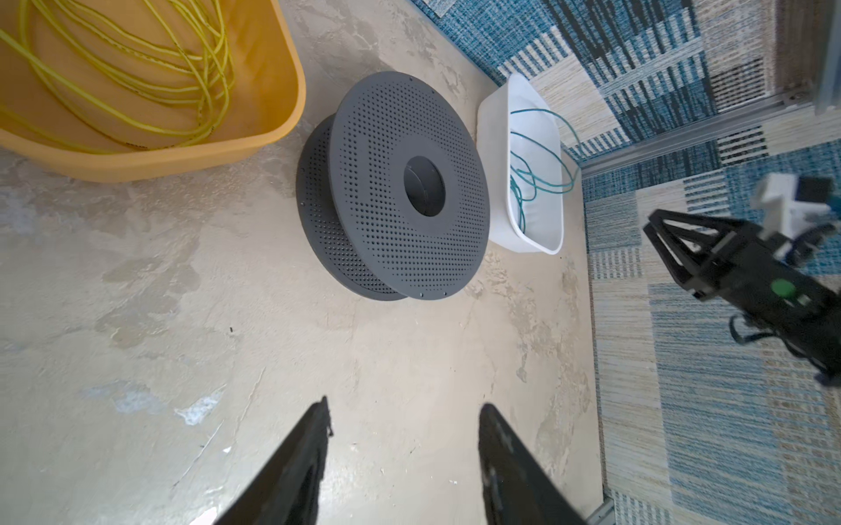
(1) Is the grey perforated spool located at column 407, row 176 less wide than 5.3in?
Solution: no
(2) In comparison with the yellow bin located at column 270, row 88, is the grey perforated spool located at column 407, row 176 positioned left or right in the photo?
Solution: right
(3) Which direction, right or left, would a robot push the white bin located at column 521, row 241 to get it to the yellow bin located at column 270, row 88?
Solution: left
